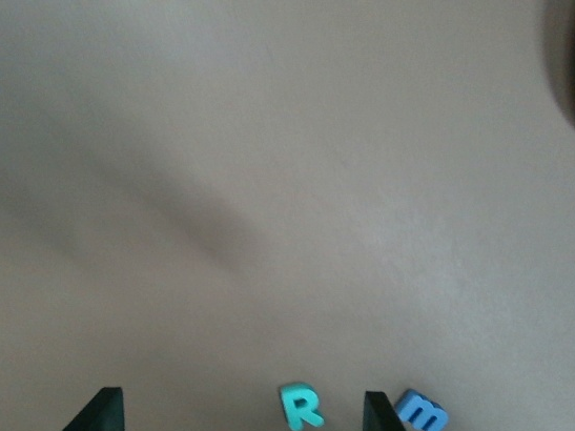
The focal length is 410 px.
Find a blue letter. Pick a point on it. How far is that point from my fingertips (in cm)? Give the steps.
Where the fingertips would meet: pixel (244, 410), depth ≈ 16.4 cm
Blue letter: pixel (299, 398), depth ≈ 30.3 cm
Forward = object depth − fingertip depth = 30.3 − 16.4 = 13.9 cm
Right of the fingertips ≈ 3.2 cm
Down from the fingertips ≈ 4.4 cm
Straight-line distance = √(forward² + right² + down²) = √(13.9² + 3.2² + 4.4²) = 14.9 cm
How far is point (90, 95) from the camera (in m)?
0.25
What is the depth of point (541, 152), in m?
0.27
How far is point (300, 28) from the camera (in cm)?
24.3
